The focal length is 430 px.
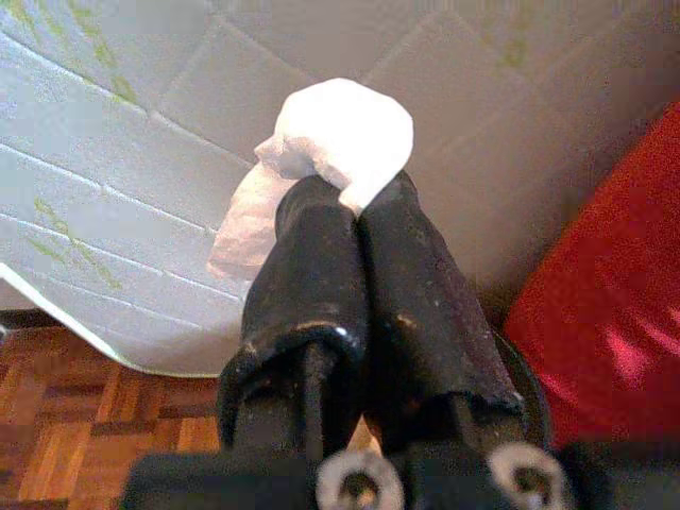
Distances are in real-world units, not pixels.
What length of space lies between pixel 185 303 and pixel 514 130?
0.458 metres

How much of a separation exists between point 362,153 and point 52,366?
3.365 feet

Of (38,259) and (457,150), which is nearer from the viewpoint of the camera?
(457,150)

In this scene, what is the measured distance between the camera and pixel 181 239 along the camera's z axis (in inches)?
18.62

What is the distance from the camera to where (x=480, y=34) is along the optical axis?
11.67 inches

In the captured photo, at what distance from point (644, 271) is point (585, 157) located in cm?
11.7

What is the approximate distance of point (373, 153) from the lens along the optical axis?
0.242ft

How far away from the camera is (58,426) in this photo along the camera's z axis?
816mm

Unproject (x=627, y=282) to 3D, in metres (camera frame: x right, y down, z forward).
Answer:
(0.238, 0.020, 0.348)

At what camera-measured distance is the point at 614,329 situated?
0.391 metres

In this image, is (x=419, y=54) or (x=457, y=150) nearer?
(x=419, y=54)

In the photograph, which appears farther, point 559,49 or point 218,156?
point 218,156

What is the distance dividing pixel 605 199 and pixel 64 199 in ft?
1.625

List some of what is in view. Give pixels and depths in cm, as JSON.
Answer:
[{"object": "crumpled white tissue", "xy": [330, 143], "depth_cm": 7.4}]

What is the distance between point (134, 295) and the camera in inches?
22.45

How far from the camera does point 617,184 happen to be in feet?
1.086

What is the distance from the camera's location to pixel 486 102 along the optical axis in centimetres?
34.0

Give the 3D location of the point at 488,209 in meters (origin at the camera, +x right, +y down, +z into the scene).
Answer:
(0.156, -0.049, 0.442)
